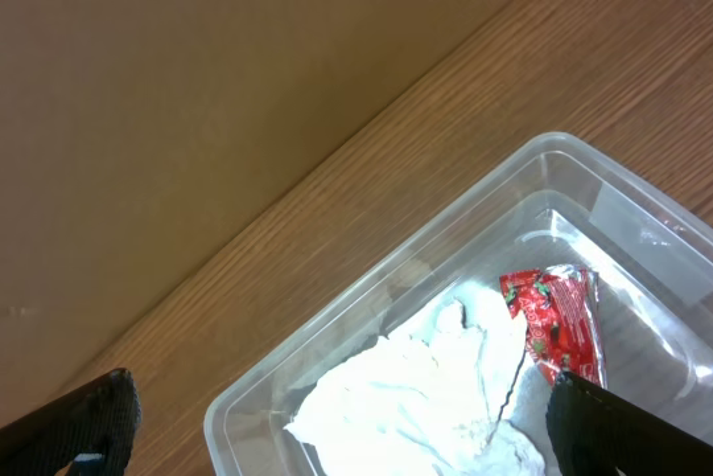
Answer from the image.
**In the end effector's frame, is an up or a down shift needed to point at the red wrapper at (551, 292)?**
Down

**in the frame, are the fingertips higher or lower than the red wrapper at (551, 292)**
Lower

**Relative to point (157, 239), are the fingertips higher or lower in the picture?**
Lower

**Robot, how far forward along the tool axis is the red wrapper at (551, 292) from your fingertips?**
About 19.6 cm

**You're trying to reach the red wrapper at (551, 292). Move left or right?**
Right

